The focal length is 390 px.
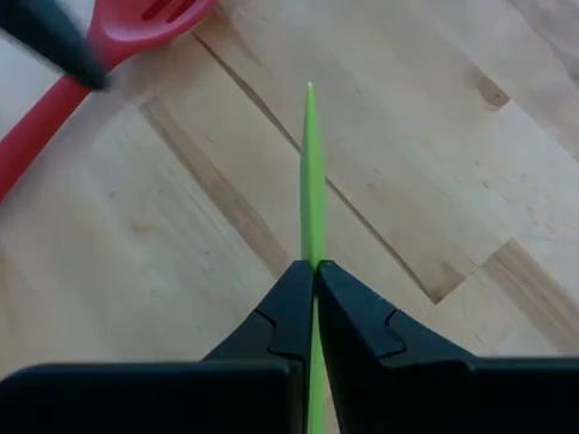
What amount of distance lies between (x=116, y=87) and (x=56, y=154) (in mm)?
43

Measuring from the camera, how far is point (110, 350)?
16.7 cm

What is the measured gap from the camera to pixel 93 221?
0.177m

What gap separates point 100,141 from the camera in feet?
0.602

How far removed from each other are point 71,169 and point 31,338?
7.7 cm

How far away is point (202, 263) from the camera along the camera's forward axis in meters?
0.171

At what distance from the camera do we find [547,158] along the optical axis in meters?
0.169

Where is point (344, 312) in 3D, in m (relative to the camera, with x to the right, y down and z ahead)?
(0.011, 0.018, 0.076)

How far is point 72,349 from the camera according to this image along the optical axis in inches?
6.63

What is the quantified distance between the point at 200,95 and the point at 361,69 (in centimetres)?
7.6

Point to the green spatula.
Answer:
(310, 181)

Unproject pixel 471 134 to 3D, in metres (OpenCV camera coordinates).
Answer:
(0.080, -0.036, 0.173)

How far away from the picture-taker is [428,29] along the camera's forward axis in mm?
182

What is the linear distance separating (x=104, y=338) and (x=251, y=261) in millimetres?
72

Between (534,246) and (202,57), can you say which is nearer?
(534,246)

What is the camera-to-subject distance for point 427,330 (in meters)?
0.068
